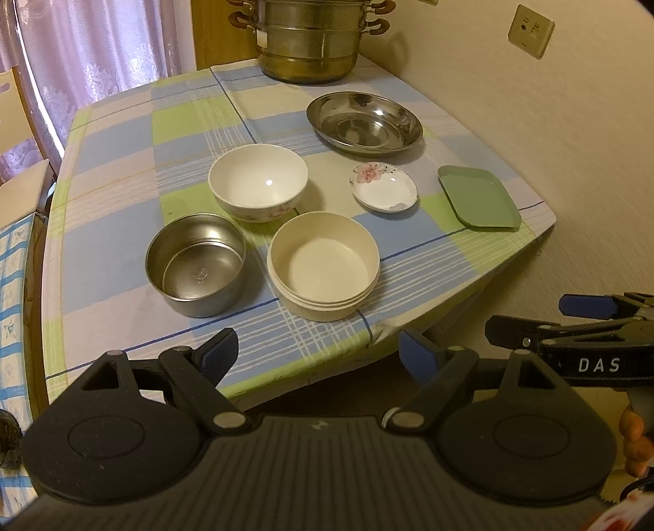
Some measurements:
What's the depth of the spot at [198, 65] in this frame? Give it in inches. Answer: About 26.6 in from the camera.
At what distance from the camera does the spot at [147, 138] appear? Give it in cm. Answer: Looks like 48.9 cm.
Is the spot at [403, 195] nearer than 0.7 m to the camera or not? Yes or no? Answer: Yes.
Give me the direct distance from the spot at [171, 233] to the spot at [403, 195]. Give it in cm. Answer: Somewhere around 32.5 cm.
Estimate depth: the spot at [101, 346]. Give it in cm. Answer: 27.2 cm or so.
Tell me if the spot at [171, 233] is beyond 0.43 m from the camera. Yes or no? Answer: No.
